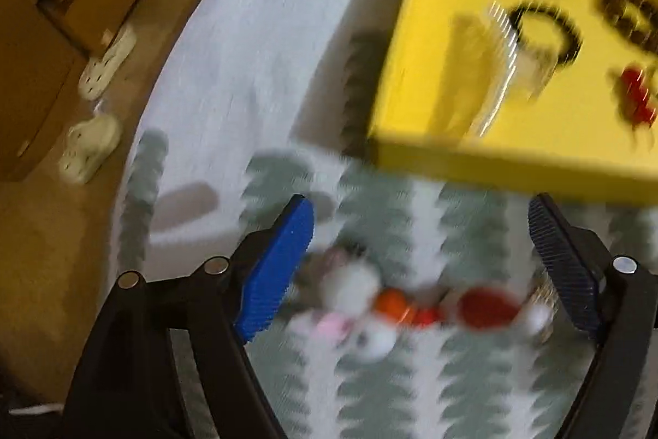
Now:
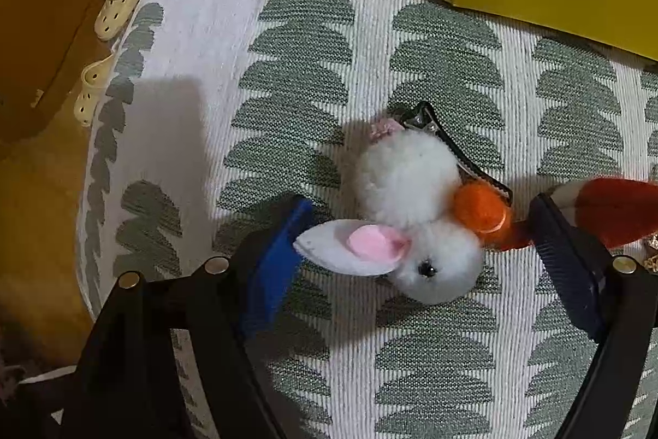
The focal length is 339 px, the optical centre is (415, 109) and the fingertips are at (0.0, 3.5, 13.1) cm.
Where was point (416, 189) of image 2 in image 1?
[355, 297]
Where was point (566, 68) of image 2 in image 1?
[464, 205]
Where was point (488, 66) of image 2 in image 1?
[405, 209]
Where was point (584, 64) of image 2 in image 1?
[480, 199]
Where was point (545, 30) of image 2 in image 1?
[449, 178]
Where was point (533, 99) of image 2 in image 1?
[437, 230]
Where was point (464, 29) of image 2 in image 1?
[389, 183]
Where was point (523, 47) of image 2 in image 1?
[432, 191]
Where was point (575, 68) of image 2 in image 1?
[472, 203]
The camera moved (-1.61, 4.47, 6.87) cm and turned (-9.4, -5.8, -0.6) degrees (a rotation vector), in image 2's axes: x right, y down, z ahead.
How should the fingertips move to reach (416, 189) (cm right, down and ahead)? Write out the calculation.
Match in image 1: (355, 297)
Lens distortion: too large to triangulate
Estimated depth ≈ 9.4 cm
Right of the camera = (x − centre x) × depth / focal length = (416 − 415) × 9.4 / 339 = 0.0 cm
Down from the camera = (y − centre y) × depth / focal length = (189 − 109) × 9.4 / 339 = 2.2 cm
From the fingertips = (right, down, depth) − fingertips = (0.0, 2.2, 9.4) − (0.0, 3.5, 13.1) = (0.0, -1.3, -3.7) cm
Would closing now pinch that exact spot? no
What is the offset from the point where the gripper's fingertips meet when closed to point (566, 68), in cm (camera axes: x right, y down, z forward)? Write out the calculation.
Match in image 1: (464, 205)
Lens distortion: too large to triangulate
Estimated depth ≈ 14.1 cm
Right of the camera ≈ 6.8 cm
Down from the camera ≈ -1.9 cm
From the fingertips = (right, down, depth) − fingertips = (6.8, -1.9, 14.1) − (0.0, 3.5, 13.1) = (6.8, -5.4, 1.0) cm
Would closing now pinch that exact spot? no
